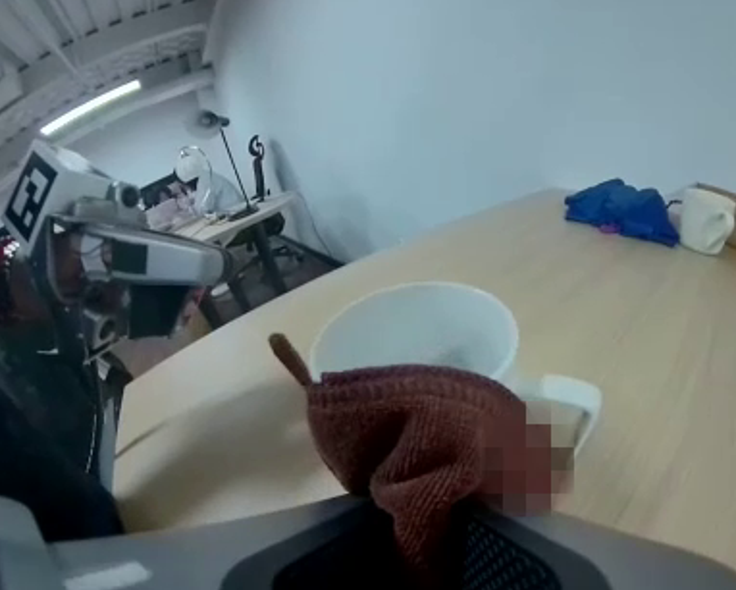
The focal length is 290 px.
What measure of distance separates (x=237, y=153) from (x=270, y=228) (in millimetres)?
1048

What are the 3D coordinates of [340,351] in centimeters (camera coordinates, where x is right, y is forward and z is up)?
(-1.3, 13.5, -2.6)

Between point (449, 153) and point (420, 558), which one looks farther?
point (449, 153)

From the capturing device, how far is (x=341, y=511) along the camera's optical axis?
7.4 cm

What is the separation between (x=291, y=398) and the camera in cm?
23.7

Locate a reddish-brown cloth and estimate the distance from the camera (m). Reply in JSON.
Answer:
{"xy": [411, 459], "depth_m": 0.082}

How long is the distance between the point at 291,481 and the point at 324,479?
2.4cm

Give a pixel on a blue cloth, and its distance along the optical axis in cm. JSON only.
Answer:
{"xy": [621, 209], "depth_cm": 36.5}

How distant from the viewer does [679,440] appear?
0.336ft

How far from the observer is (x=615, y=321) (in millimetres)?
211

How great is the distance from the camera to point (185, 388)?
0.950 ft

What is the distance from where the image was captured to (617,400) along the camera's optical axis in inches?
5.73

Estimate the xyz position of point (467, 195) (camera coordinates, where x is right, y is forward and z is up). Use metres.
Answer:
(0.330, 0.962, 0.352)

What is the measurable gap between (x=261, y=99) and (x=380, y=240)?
5.632 ft

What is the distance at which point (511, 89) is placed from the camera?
66.1 cm

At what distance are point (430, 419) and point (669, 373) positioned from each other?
0.716 ft

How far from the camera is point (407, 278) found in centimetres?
37.6

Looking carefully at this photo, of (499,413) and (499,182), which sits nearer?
(499,413)

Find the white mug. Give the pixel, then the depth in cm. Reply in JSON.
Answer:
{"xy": [415, 336], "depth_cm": 15.0}

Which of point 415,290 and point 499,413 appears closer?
point 499,413
